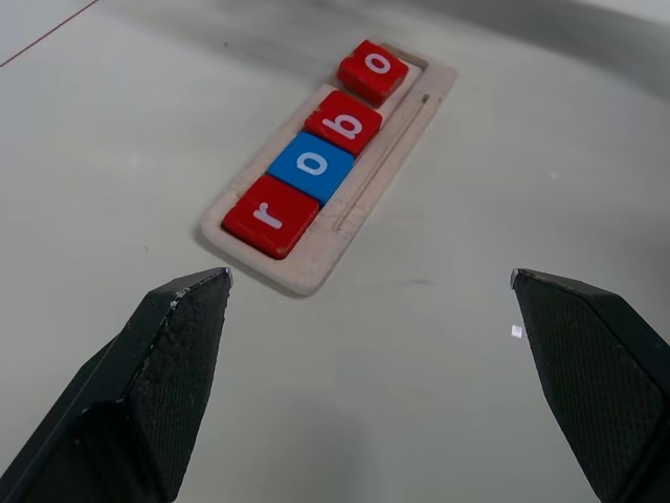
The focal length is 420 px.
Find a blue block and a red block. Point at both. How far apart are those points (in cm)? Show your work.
Blue block: pixel (310, 165), depth ≈ 19.0 cm
Red block: pixel (270, 217), depth ≈ 17.4 cm
Gap across the image ≈ 3.0 cm
Depth gap = 19.0 - 17.4 = 1.6 cm
Straight-line distance = sqrt(gap across the image^2 + depth gap^2) = sqrt(3.0^2 + 1.6^2) = 3.4 cm
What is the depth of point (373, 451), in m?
0.14
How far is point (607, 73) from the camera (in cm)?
25.3
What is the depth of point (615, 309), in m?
0.07
